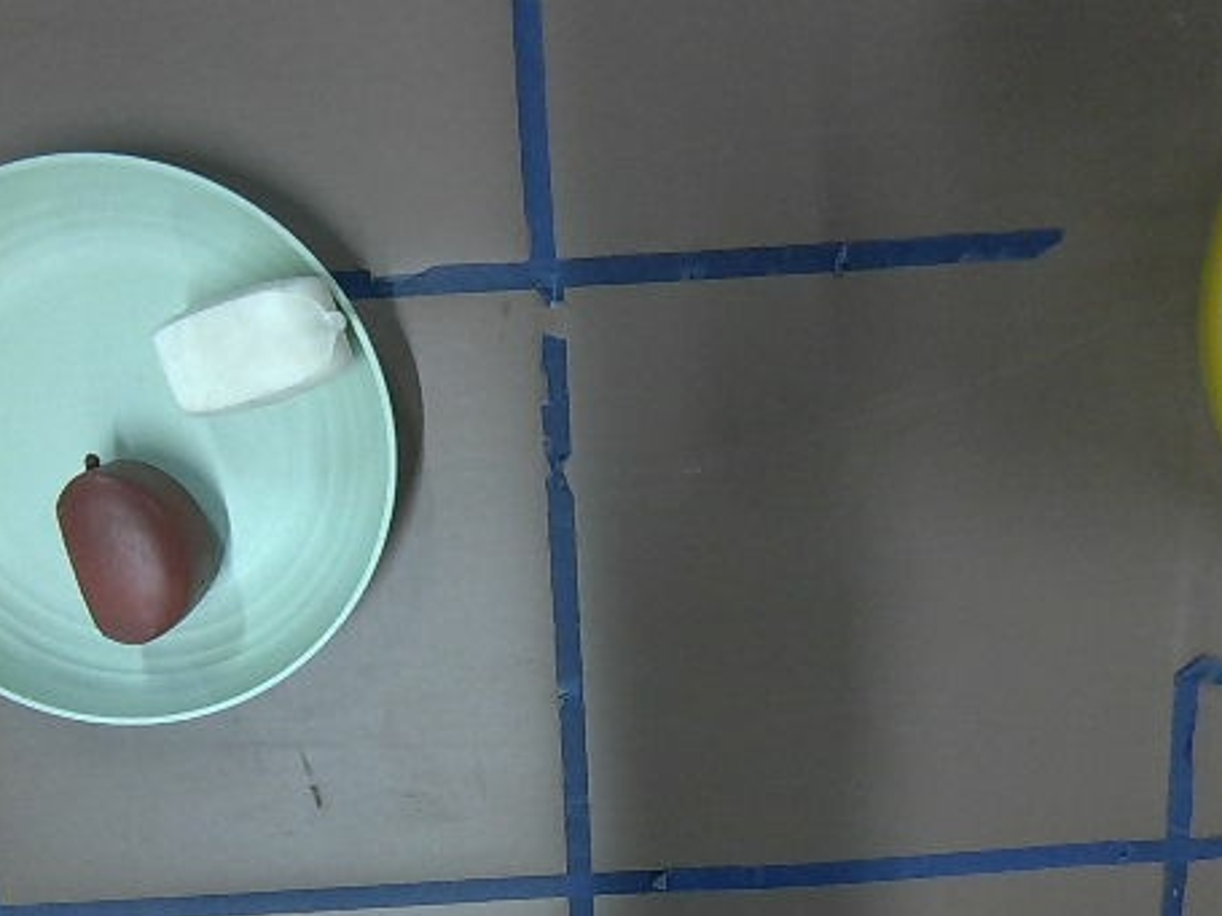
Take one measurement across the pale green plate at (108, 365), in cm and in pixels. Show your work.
Actual size ≈ 19.8 cm
Opposite edges: (108, 157), (108, 721)
Size in pixels = 721 − 157 = 564 px
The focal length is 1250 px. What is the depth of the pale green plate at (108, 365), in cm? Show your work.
Depth = focal length × actual size / size in pixels = 1250 × 19.8 / 564 = 43.9 cm
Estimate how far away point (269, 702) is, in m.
0.484
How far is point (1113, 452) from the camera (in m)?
0.464
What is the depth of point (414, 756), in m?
0.490
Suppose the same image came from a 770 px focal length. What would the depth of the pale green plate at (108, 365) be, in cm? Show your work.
Depth = focal length × actual size / size in pixels = 770 × 19.8 / 564 = 27.0 cm
